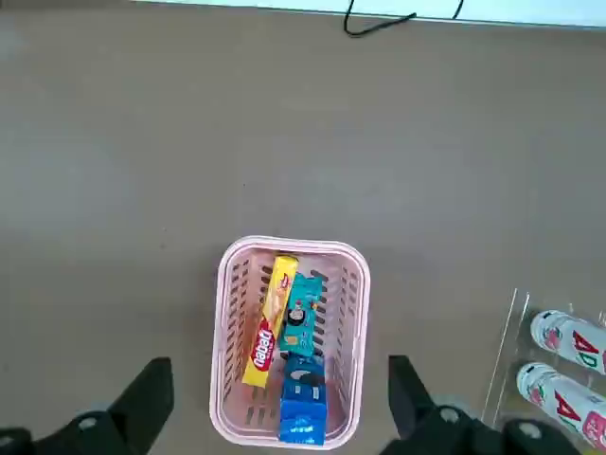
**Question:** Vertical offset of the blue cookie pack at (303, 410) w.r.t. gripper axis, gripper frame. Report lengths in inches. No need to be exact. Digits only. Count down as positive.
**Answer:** +8

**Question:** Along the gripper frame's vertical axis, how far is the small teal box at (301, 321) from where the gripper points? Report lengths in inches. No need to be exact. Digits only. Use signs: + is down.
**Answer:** +6

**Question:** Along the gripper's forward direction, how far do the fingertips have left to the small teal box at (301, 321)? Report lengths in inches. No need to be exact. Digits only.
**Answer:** 17

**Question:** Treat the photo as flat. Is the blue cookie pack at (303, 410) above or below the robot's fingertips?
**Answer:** Below

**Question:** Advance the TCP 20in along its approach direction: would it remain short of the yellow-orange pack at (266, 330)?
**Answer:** No

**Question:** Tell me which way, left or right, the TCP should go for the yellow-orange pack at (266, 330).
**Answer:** left

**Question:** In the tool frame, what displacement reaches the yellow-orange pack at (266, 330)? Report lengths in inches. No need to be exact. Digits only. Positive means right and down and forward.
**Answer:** -2, +5, +14

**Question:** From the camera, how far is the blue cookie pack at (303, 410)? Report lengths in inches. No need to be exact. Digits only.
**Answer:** 18

